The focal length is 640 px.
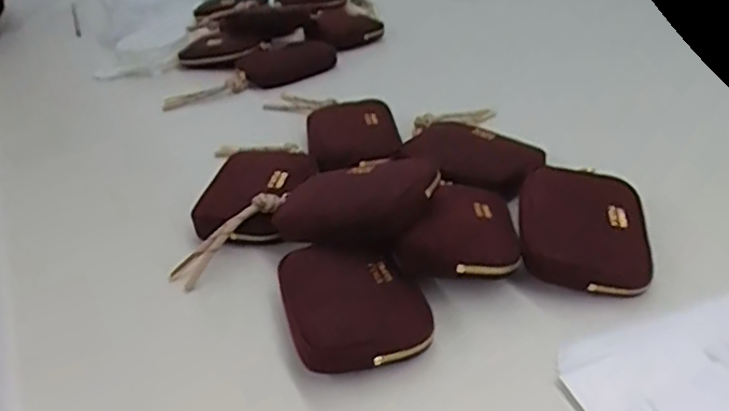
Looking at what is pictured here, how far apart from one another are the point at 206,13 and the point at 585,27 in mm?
615

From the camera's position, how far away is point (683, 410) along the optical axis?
31.7 centimetres

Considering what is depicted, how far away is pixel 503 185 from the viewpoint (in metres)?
0.486

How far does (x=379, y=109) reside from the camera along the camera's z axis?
0.605 m

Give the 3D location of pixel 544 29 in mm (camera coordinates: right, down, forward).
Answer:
(294, -287, 1046)

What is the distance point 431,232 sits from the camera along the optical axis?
41.4 cm

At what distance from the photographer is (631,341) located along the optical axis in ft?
1.194

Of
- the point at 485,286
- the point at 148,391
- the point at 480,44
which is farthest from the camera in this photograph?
the point at 480,44

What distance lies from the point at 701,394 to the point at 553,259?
0.386 feet

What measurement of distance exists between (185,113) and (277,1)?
334 mm

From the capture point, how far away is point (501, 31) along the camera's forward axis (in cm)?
101.3

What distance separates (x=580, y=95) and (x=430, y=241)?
2.476 feet

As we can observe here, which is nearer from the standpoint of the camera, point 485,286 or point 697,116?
point 485,286

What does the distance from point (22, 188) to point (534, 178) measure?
2.176ft

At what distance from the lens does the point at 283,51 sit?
2.593ft

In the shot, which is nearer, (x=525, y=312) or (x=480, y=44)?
(x=525, y=312)

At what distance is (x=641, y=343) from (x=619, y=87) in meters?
0.812

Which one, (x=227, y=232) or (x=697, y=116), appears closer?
(x=227, y=232)

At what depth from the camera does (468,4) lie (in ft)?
3.210

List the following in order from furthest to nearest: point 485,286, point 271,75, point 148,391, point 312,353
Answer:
point 271,75 → point 148,391 → point 485,286 → point 312,353

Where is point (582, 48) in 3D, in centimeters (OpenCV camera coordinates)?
(36.5, -26.2, 107.4)

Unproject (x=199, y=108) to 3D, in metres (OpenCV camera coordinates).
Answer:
(-0.194, -0.114, 0.753)

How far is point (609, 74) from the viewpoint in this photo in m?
1.078
